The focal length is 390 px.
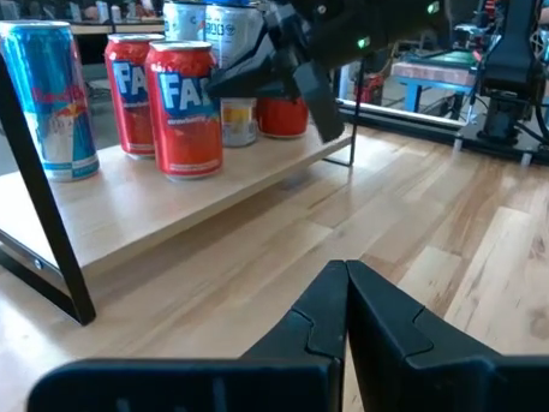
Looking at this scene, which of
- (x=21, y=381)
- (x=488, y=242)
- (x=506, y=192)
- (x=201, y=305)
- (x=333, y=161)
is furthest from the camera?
(x=333, y=161)

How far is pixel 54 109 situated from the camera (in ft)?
1.157

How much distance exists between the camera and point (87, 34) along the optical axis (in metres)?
3.121

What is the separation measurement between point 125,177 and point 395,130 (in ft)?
1.661

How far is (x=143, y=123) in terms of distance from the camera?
1.369 ft

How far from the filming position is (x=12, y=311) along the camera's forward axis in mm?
291

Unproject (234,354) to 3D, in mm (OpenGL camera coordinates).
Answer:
(-25, -97, -254)

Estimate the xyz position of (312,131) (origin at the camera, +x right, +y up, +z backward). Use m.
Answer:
(0.055, 0.104, -0.543)

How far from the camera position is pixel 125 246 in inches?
11.30

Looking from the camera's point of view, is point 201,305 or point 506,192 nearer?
point 201,305

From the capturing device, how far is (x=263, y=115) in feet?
1.617

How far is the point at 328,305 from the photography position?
2.94 inches

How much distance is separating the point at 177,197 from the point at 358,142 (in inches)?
15.41

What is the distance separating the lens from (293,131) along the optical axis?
499 millimetres

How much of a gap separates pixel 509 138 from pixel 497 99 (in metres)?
0.068

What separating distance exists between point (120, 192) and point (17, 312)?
0.402 feet

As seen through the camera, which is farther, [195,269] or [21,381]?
[195,269]

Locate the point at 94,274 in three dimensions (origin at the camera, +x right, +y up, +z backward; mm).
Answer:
(-120, -46, -272)

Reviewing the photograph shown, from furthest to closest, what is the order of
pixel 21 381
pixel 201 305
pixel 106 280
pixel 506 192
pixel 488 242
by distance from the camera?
1. pixel 506 192
2. pixel 488 242
3. pixel 106 280
4. pixel 201 305
5. pixel 21 381

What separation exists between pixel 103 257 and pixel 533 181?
0.545 m

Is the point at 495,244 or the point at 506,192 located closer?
the point at 495,244

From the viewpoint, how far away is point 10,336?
0.270 meters

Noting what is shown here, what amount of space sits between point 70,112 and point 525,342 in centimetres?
41.2
